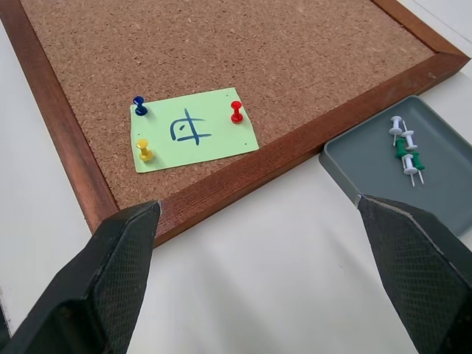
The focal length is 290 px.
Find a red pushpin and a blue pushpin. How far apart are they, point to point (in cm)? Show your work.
Red pushpin: at (236, 110), depth ~ 18.3 cm
Blue pushpin: at (139, 105), depth ~ 18.4 cm
Offset across the image ~ 6.2 cm
Depth offset = 18.4 - 18.3 = 0.1 cm
Distance = sqrt(offset across the image**2 + depth offset**2) = sqrt(6.2**2 + 0.1**2) = 6.2 cm
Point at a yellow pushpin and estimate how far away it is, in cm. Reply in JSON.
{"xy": [145, 150], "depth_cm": 16.5}
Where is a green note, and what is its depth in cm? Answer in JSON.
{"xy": [193, 129], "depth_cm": 18.7}
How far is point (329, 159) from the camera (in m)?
0.185
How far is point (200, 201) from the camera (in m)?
0.164
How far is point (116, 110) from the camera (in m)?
0.191
